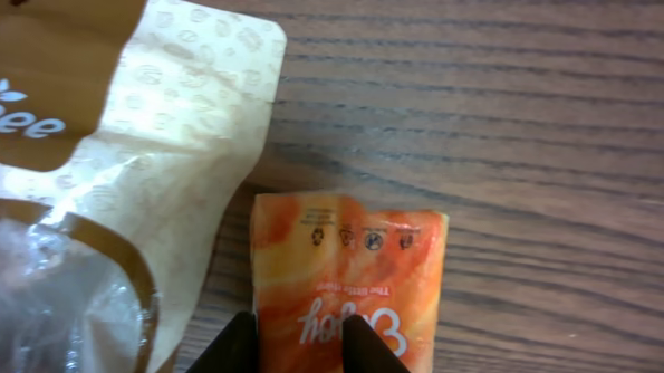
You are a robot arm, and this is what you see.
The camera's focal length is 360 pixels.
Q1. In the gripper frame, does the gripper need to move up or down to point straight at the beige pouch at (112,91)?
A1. up

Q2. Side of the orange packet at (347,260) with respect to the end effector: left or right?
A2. right

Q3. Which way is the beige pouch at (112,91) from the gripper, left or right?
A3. left

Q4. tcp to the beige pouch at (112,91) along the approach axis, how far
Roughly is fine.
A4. about 1 inch

